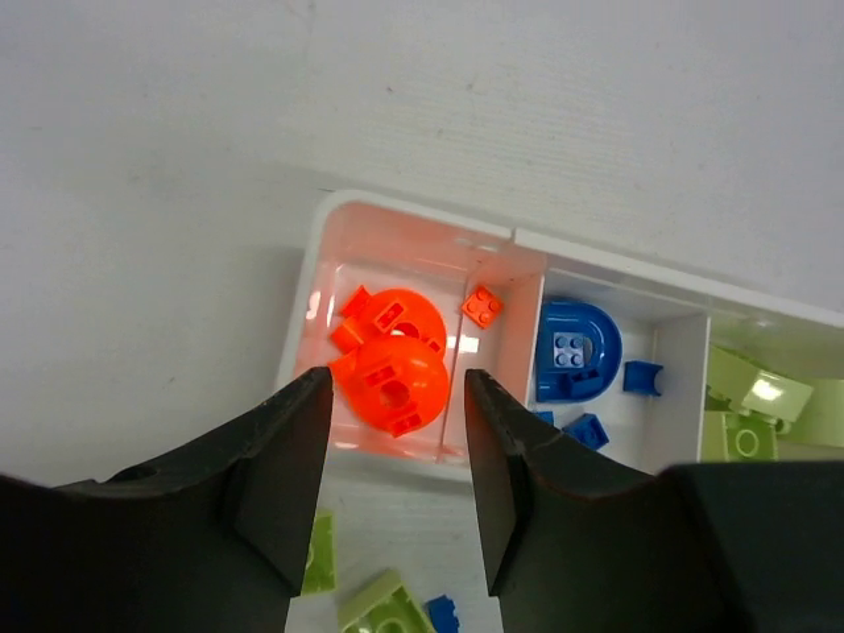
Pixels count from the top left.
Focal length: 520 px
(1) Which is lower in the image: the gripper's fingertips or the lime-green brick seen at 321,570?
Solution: The lime-green brick seen at 321,570
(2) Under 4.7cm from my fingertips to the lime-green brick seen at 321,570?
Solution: No
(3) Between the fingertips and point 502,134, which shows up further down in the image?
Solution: The fingertips
